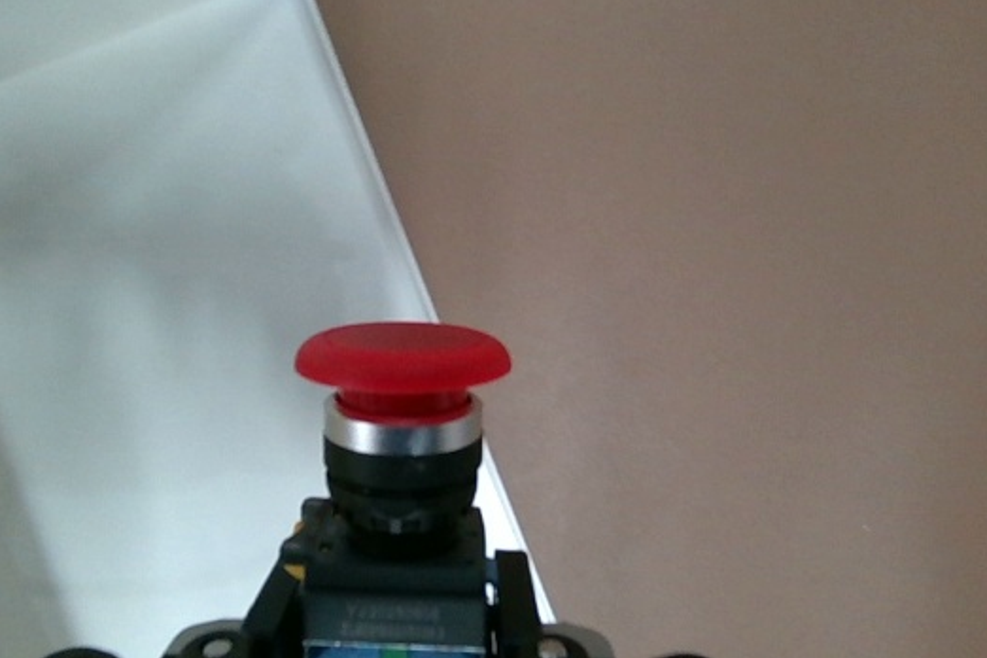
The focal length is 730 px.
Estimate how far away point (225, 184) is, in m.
0.26
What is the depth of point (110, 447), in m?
0.29
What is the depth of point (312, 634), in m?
0.13
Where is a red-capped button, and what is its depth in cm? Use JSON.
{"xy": [396, 371], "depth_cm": 12.4}
